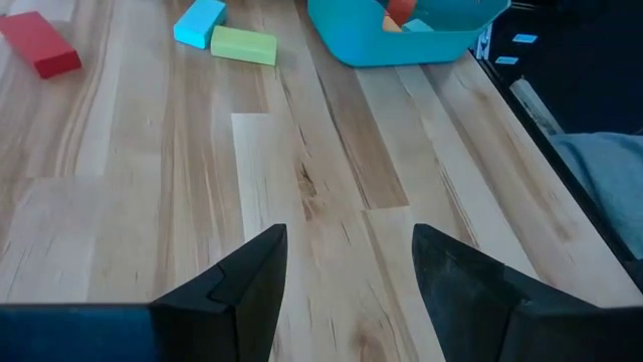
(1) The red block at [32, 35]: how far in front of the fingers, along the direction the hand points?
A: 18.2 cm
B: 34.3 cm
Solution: A
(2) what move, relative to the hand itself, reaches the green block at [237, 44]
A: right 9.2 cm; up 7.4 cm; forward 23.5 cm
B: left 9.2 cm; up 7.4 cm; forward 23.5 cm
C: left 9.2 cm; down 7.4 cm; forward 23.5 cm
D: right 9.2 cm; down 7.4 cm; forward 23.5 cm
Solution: B
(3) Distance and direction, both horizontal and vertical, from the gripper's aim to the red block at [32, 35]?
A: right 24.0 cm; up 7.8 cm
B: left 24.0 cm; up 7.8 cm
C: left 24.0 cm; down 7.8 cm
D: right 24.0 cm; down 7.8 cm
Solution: B
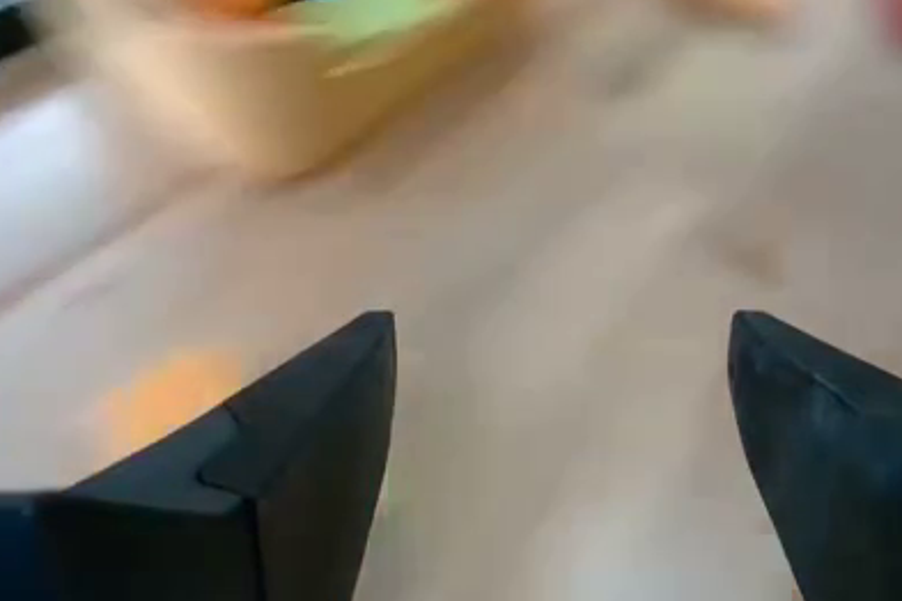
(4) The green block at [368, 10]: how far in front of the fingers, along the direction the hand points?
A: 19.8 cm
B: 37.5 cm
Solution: A
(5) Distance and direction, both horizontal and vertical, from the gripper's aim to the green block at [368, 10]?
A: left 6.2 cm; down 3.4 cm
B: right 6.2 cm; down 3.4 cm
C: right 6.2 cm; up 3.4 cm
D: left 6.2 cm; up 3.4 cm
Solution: D
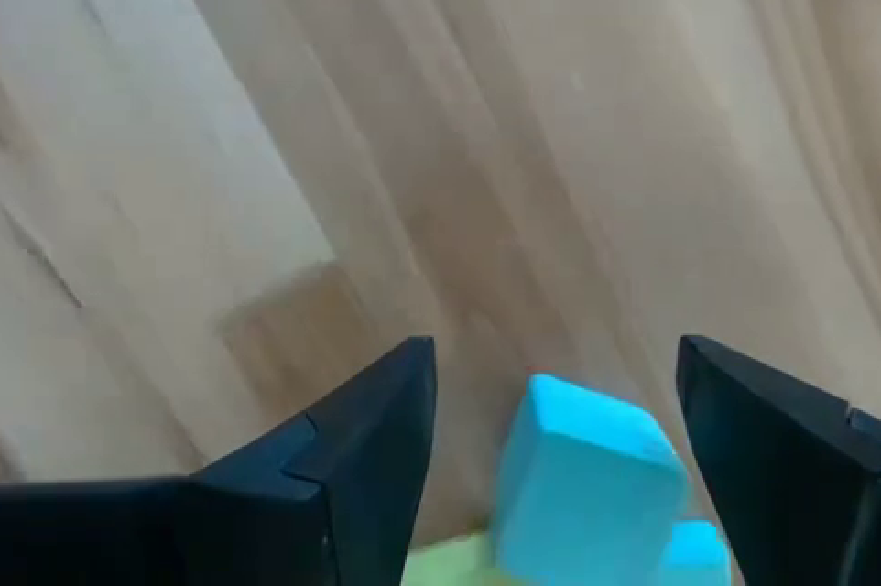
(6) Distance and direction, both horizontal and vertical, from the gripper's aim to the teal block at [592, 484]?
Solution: Right 0.4 cm; down 1.7 cm.
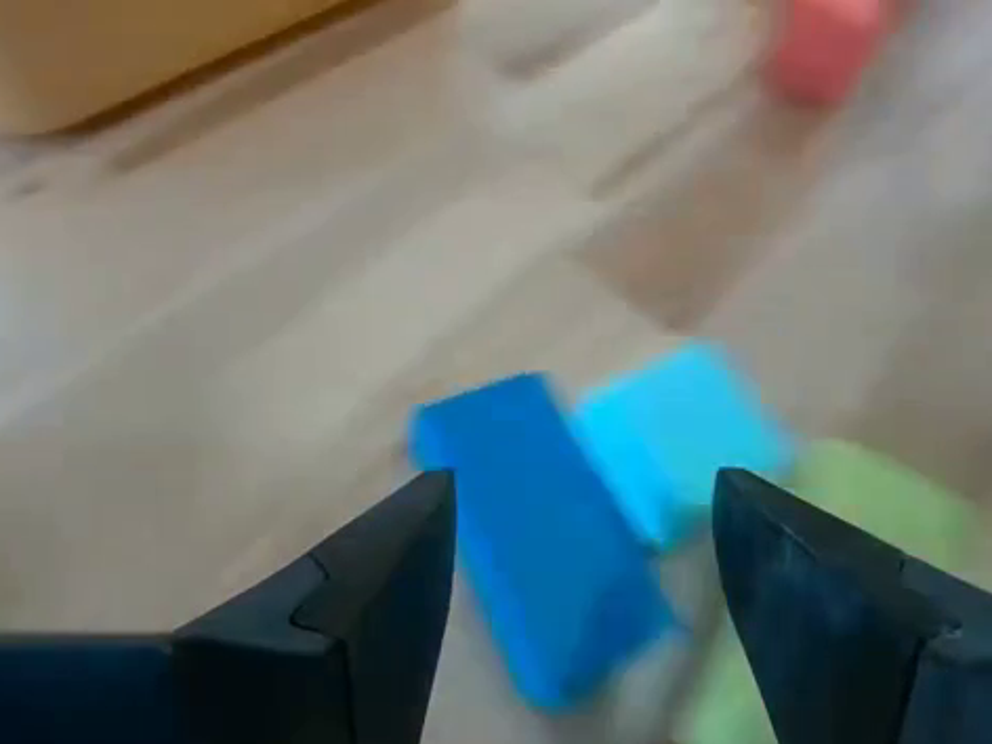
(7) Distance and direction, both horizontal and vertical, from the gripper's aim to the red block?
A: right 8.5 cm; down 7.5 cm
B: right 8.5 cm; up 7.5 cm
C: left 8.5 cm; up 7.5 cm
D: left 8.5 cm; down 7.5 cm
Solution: B
